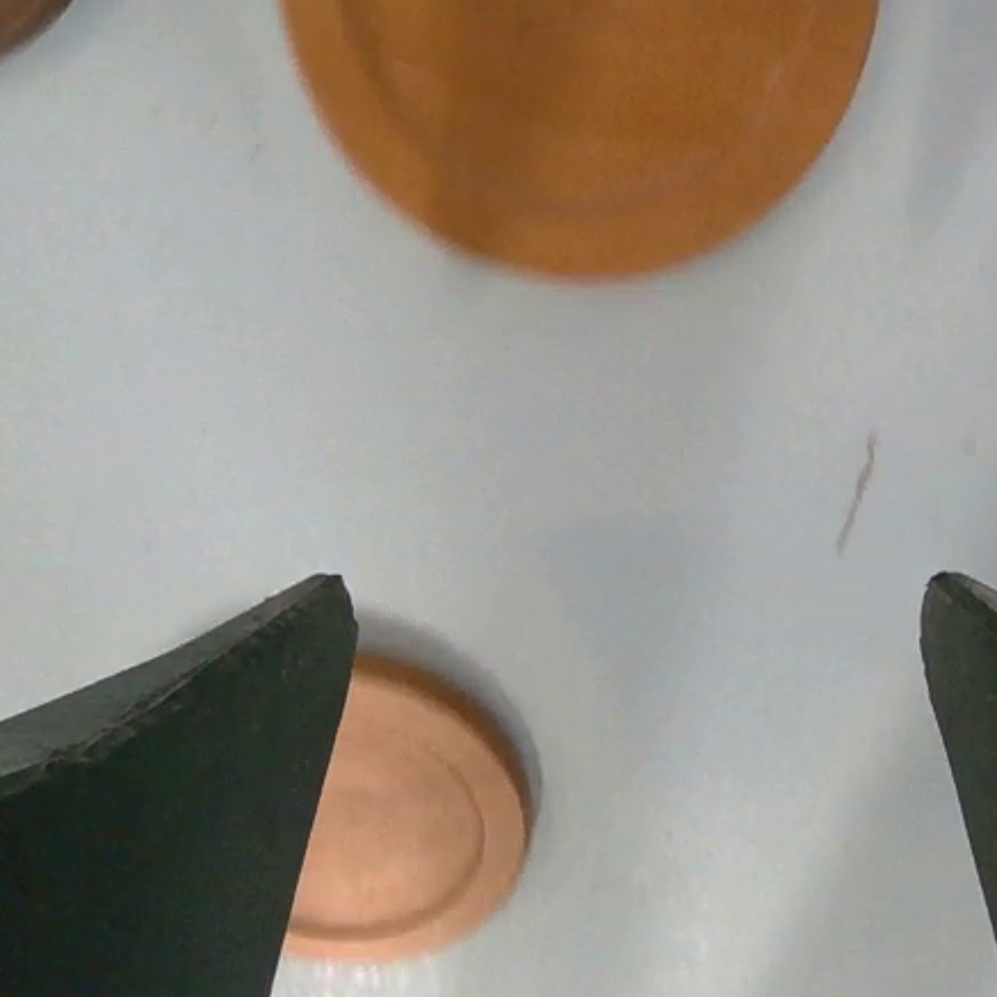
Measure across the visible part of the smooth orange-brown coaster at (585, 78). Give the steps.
Real span ≈ 8.4 cm
Edge pixels: (315, 100), (849, 100)
Apparent span = 849 − 315 = 534 px
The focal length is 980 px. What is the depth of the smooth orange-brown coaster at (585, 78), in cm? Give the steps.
Distance from the camera = focal length × real span ÷ apparent span = 980 × 8.4 ÷ 534 = 15.4 cm
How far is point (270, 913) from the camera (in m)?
0.117
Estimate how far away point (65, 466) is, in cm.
18.5
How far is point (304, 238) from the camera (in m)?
0.166
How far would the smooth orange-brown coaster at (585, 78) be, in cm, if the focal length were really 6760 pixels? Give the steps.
Distance from the camera = focal length × real span ÷ apparent span = 6760 × 8.4 ÷ 534 = 106.3 cm
